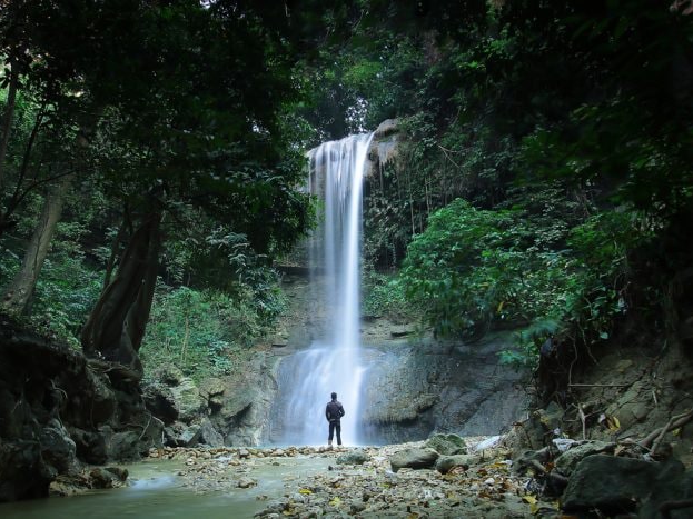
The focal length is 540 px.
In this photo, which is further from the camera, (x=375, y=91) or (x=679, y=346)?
(x=375, y=91)

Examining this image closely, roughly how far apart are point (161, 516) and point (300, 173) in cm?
632

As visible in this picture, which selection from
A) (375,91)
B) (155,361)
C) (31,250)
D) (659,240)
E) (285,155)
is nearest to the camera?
(659,240)

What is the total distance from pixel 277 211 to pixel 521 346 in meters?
4.95

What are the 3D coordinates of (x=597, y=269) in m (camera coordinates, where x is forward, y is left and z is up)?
(6.47, -2.97, -0.12)

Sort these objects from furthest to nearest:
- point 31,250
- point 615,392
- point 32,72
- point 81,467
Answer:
1. point 31,250
2. point 81,467
3. point 615,392
4. point 32,72

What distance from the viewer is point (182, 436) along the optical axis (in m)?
13.2

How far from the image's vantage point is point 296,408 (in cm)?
1714

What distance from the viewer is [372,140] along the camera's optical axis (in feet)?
70.2

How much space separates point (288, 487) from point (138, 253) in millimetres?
6055

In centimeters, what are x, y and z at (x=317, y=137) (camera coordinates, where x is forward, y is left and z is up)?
(3053, 165, 693)

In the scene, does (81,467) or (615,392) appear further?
(81,467)

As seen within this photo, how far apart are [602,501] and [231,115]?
3.76m

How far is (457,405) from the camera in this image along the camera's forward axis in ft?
49.2

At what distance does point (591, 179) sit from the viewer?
248 cm

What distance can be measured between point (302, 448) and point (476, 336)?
6.70 m

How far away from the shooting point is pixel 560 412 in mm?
6782

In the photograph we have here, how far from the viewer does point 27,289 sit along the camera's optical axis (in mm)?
10588

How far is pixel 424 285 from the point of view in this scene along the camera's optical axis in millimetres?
7025

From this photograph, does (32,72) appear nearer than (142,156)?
Yes

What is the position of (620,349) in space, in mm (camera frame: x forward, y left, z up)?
(6517, -3256, -1073)

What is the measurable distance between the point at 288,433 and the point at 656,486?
571 inches

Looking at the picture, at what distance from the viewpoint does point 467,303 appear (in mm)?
8387
